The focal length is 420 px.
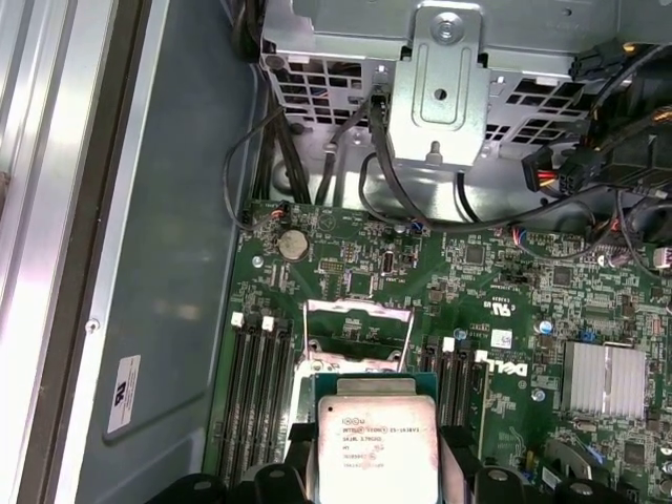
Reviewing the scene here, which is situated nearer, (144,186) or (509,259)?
(144,186)

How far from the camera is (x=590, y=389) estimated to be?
255 mm

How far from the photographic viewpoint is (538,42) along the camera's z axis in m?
0.210

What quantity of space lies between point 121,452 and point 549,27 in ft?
0.941

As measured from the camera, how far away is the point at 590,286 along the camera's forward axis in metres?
0.273

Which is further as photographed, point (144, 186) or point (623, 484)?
point (623, 484)

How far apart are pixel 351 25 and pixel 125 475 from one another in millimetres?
244

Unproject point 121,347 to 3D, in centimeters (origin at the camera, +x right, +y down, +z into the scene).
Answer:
(-8.5, 3.5, 16.5)

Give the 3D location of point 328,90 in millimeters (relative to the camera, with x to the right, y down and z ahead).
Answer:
(-4, -103, 256)

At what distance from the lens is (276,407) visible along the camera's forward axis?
0.897 ft

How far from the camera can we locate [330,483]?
14.7cm

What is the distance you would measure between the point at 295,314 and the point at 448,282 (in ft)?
0.345

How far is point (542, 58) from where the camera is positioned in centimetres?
20.9

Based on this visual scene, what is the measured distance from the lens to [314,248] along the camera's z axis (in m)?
0.287

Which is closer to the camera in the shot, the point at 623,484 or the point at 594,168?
the point at 594,168

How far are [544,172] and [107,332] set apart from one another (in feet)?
0.784

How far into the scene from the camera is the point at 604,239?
27.1cm
